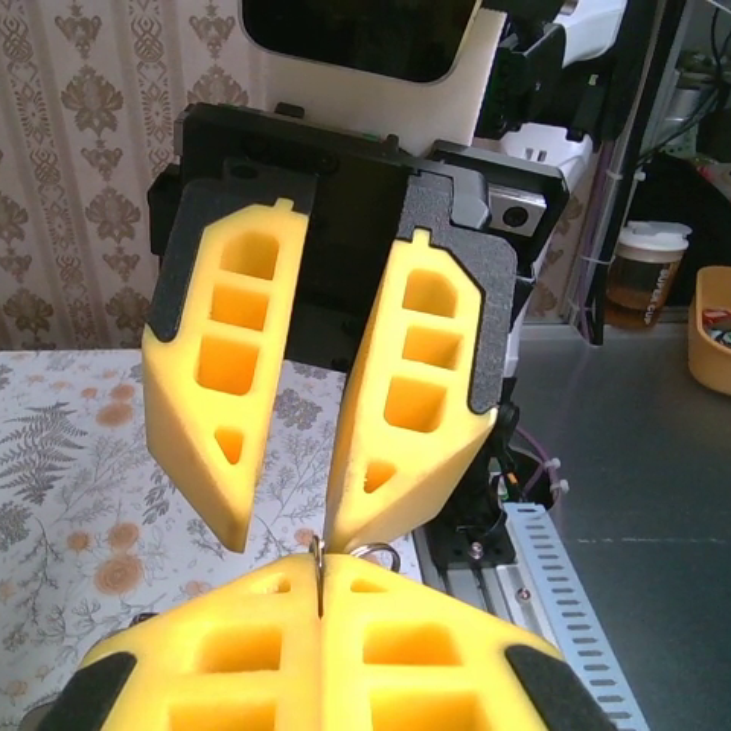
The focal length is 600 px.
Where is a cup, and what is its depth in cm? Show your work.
Position in the image: (649, 250)
Edges: (628, 327), (658, 222)
Span in pixels = sqrt((658 - 628)^2 + (327 - 222)^2) = 109 px
Real span ≈ 14.3 cm
Distance from the camera = focal length * real span / span in pixels = 600 * 14.3 / 109 = 78.7 cm
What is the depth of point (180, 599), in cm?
48.0
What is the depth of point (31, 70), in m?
0.644
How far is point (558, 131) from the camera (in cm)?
43.9
